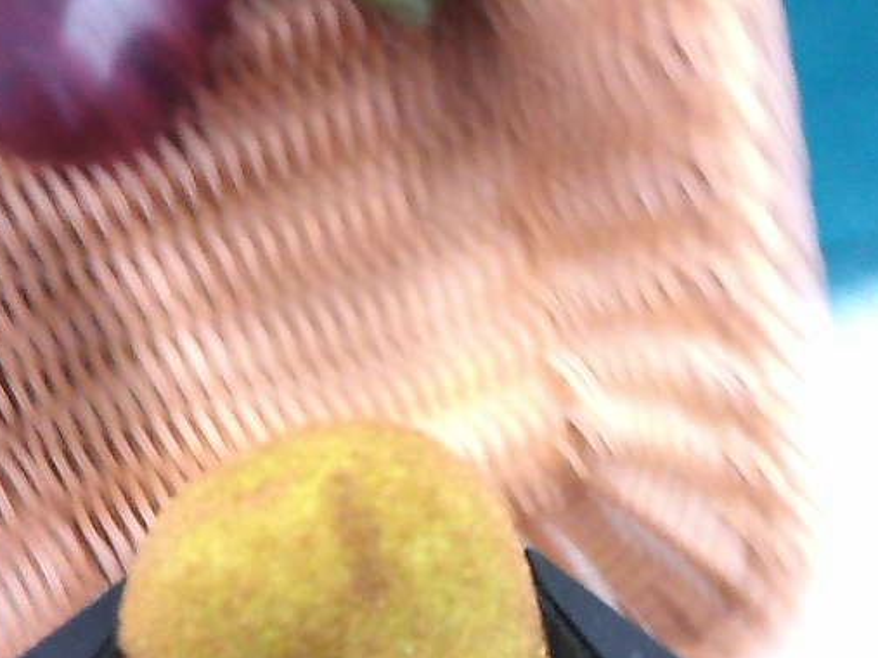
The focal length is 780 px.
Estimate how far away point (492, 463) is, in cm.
20.5
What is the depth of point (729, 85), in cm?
13.2
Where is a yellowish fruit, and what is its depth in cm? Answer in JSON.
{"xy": [338, 619], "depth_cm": 8.1}
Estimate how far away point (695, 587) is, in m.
0.16
